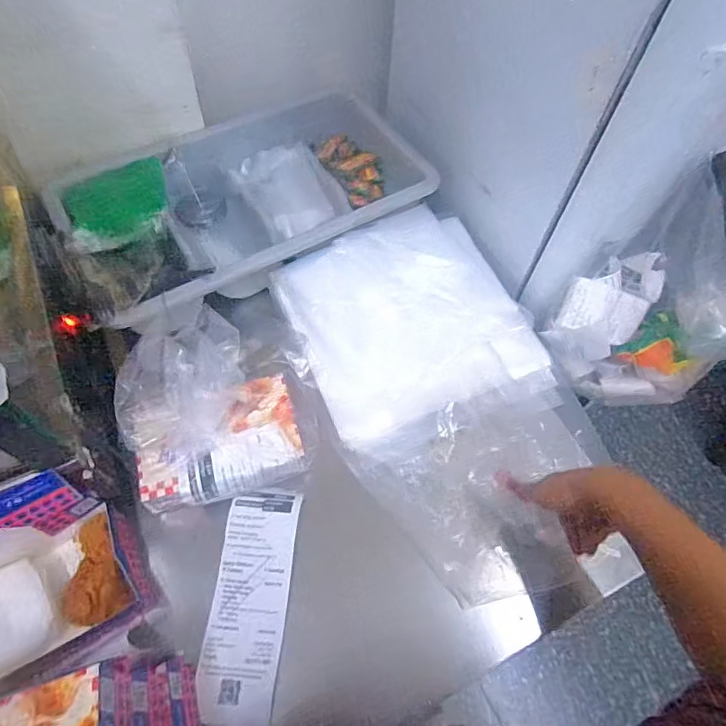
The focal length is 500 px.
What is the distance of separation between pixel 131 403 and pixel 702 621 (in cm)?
52.5

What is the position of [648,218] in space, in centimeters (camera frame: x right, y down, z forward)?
(32.4, -16.3, 56.6)

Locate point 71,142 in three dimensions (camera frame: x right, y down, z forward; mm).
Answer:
(-396, -299, 681)

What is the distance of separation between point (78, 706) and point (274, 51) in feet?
2.69

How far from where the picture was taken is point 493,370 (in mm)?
652

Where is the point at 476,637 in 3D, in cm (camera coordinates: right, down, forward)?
(11.8, 28.6, 52.4)

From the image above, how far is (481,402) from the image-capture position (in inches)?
24.95

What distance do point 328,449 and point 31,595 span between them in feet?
1.07

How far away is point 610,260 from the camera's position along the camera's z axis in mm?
614

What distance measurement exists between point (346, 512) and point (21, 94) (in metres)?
0.64

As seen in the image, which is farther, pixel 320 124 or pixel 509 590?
pixel 320 124

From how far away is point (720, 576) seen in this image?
15.89 inches

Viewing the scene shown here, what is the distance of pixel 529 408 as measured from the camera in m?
0.65

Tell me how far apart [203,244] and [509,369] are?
479 millimetres

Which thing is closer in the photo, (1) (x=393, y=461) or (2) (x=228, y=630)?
(2) (x=228, y=630)

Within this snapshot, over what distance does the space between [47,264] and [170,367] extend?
0.24 meters

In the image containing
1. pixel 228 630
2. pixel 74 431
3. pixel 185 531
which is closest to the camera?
pixel 74 431

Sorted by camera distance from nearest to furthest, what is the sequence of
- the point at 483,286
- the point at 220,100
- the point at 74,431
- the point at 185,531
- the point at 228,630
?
the point at 74,431 < the point at 228,630 < the point at 185,531 < the point at 483,286 < the point at 220,100

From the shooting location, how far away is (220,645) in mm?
505

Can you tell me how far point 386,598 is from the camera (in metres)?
0.54

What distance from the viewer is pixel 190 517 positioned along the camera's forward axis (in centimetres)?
57.7

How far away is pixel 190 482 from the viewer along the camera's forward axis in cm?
53.6

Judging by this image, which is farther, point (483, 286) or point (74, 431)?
point (483, 286)
